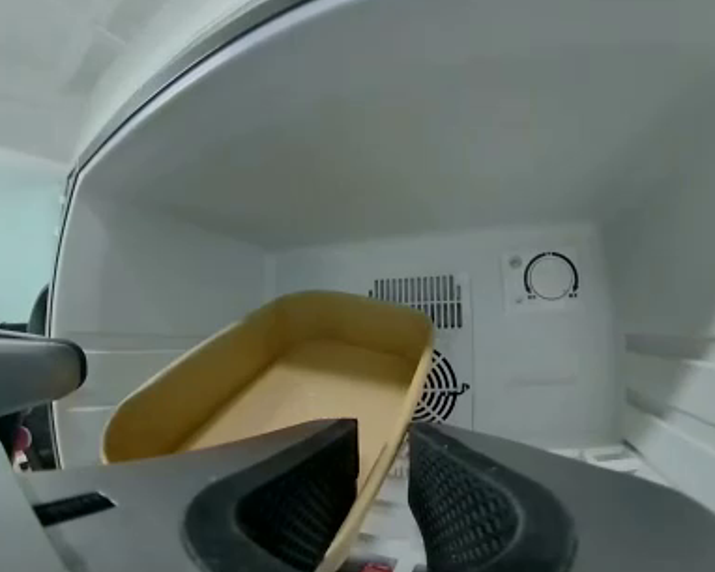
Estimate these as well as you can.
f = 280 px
- Need depth of the spot at pixel (298, 81) from the camera. Tell me briefly.
- 9.5 cm from the camera.
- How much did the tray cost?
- Can't tell from the photo.
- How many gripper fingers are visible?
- There are two gripper fingers visible.
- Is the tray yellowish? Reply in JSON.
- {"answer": "yes"}
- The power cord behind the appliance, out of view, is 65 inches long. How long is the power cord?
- The power cord is 65 inches long.
- Find the depth of the vent grille @ (420, 294). Tell me briefly.
- About 25.5 cm from the camera.
